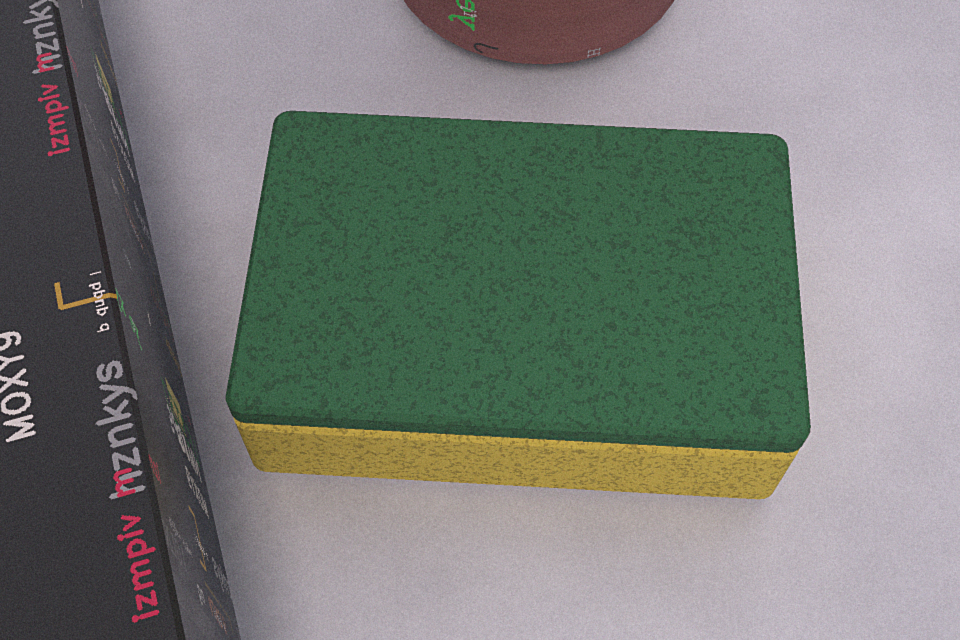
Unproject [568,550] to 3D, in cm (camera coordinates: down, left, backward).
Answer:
(4.1, -1.6, -21.1)

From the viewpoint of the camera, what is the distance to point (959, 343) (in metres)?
0.231

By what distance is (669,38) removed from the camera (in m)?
0.267

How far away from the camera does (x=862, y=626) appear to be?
0.205 meters

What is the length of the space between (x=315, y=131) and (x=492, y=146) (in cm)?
3.2

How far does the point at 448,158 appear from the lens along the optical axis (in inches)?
8.49

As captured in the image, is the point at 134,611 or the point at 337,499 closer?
the point at 134,611

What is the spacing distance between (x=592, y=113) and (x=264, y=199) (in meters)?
0.080

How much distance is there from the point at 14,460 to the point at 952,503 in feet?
0.517

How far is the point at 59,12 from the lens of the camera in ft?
0.632

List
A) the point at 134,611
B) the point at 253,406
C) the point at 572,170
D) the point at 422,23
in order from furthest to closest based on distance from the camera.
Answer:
the point at 422,23 → the point at 572,170 → the point at 253,406 → the point at 134,611

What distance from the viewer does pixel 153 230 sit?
0.242 metres

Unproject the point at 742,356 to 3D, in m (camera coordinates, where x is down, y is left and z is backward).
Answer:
(0.006, -0.043, -0.197)

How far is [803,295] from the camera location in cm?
23.6

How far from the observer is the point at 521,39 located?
249 millimetres

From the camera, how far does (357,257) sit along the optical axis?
0.675ft

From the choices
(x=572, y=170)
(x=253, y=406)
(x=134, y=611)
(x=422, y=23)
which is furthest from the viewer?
(x=422, y=23)

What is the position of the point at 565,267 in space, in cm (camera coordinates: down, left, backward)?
(-0.9, -1.5, -20.5)

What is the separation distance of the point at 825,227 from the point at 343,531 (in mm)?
114

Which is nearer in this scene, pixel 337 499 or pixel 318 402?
pixel 318 402

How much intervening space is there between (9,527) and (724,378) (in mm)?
110

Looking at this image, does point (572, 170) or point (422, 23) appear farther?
point (422, 23)

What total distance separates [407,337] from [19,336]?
0.062m
